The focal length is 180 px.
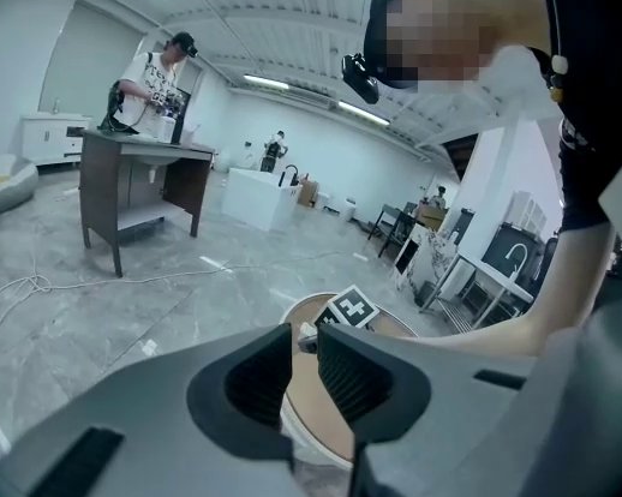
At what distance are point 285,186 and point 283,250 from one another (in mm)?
833

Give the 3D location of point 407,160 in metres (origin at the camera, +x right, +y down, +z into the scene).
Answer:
(2.624, -2.328, 4.247)

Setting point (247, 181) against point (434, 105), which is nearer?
point (247, 181)

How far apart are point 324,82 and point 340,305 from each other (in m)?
4.13

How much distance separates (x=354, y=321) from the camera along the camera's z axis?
26.1 cm

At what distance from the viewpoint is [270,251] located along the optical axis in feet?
5.61

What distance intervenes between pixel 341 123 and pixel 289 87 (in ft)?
5.42

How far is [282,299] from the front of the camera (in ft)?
3.92

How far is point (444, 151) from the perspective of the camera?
10.974 feet

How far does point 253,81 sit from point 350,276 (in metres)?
5.19

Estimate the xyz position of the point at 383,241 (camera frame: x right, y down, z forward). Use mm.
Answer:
(1680, -141, 4051)

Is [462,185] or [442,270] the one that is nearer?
[442,270]

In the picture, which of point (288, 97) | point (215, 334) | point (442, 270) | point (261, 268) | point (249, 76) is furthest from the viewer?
point (288, 97)

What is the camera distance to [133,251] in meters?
0.91

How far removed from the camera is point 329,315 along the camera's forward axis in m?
0.27

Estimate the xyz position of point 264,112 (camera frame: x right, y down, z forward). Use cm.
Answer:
(-125.6, -380.1, 416.4)

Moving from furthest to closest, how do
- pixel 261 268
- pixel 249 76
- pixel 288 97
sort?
1. pixel 288 97
2. pixel 249 76
3. pixel 261 268

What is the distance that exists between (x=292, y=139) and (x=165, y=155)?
4.45 metres

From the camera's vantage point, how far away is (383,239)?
413.5cm

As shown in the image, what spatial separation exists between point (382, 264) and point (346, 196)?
2.78 m

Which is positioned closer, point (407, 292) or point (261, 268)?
point (261, 268)

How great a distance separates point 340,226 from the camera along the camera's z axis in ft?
12.92

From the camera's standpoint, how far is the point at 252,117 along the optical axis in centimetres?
422.7
